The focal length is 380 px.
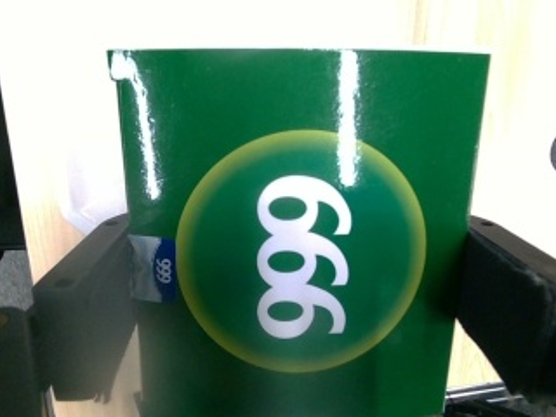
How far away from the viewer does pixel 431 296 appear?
8.6cm

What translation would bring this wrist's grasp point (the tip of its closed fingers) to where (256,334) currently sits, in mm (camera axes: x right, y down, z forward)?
(-8, 21, -30)

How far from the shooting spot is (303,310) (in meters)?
0.082

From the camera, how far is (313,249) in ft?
0.259

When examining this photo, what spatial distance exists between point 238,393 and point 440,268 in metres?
0.053

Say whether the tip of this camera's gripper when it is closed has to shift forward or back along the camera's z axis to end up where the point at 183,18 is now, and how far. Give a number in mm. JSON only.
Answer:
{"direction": "forward", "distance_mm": 183}

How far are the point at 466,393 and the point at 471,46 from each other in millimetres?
345

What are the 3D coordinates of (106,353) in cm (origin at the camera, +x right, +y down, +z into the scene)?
(-3.4, 2.8, 7.2)

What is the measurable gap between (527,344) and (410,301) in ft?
0.073

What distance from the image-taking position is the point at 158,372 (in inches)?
3.38

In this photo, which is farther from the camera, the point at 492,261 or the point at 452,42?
the point at 452,42

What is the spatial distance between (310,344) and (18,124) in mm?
318

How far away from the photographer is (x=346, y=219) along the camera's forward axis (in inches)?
3.08

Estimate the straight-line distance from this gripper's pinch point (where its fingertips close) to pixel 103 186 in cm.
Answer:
25.2

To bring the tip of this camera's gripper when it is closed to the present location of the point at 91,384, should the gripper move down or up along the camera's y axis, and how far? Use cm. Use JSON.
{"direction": "down", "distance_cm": 2.6}

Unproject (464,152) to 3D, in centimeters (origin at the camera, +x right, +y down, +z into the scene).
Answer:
(3.8, -1.2, 7.9)

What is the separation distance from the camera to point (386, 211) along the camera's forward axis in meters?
0.079

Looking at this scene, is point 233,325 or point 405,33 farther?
point 405,33

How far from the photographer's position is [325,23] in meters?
0.313

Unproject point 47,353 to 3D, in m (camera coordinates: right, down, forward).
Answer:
(-0.040, 0.025, 0.063)

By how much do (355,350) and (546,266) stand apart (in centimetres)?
4.1

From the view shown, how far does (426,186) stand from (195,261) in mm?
51

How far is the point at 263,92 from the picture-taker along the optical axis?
0.072 metres

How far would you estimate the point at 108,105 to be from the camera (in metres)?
0.301
